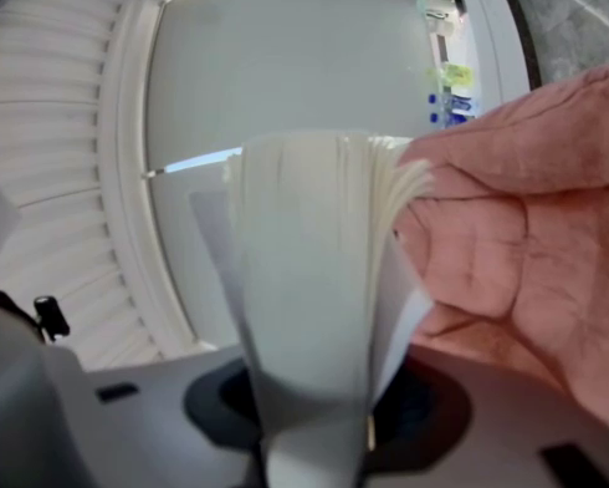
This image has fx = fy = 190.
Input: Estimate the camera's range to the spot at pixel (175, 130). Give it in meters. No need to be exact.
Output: 1.05 m
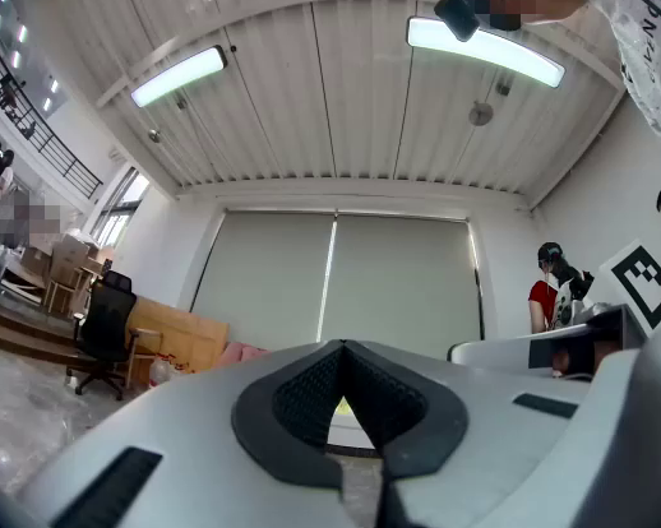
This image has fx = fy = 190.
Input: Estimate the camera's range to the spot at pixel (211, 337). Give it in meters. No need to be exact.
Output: 1.71 m
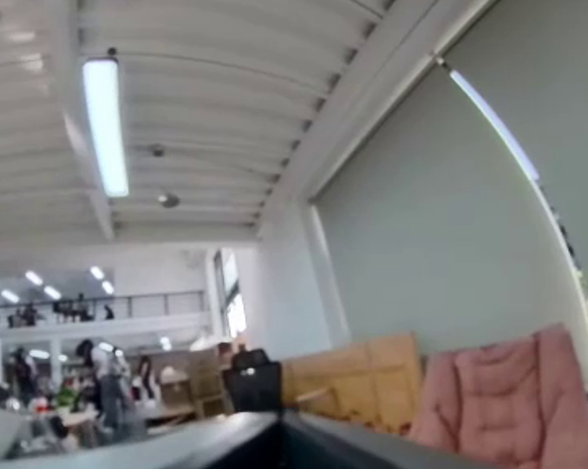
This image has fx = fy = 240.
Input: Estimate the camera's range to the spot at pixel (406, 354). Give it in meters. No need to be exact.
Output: 1.21 m
